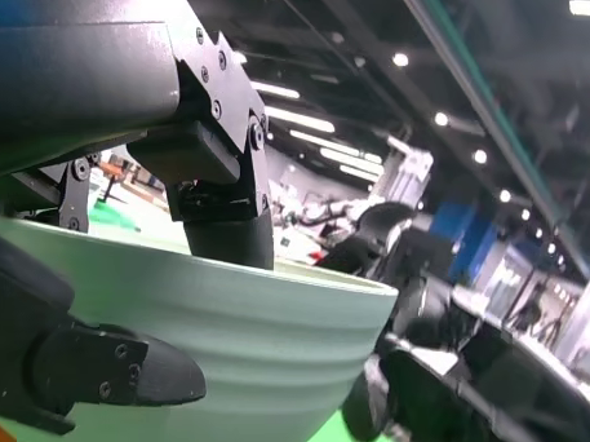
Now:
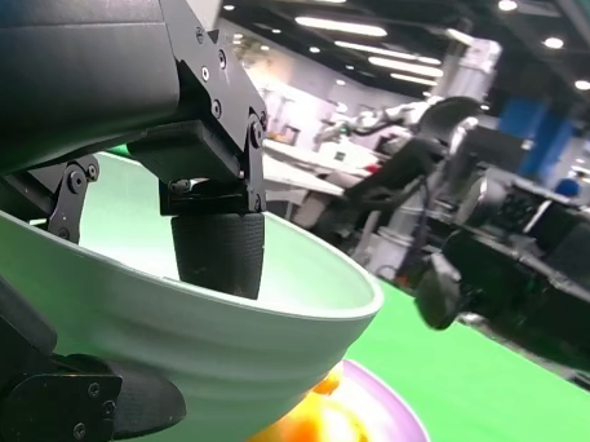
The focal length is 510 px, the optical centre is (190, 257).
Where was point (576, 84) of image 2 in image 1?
[499, 196]
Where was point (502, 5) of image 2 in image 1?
[437, 119]
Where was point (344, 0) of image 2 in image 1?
[299, 96]
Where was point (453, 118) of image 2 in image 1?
[390, 220]
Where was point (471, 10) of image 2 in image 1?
[411, 118]
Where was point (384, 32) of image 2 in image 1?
[333, 128]
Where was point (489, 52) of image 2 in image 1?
[424, 163]
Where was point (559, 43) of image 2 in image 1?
[484, 157]
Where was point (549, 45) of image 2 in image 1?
[476, 159]
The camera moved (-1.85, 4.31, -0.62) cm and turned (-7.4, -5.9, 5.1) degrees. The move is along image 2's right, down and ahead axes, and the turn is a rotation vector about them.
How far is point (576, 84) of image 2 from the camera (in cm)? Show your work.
Same point in image 1: (499, 196)
Lens distortion: too large to triangulate
Depth by eye ≈ 552.7 cm
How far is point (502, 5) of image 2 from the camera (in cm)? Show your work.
Same point in image 1: (437, 119)
Lens distortion: too large to triangulate
Depth by eye ≈ 533.6 cm
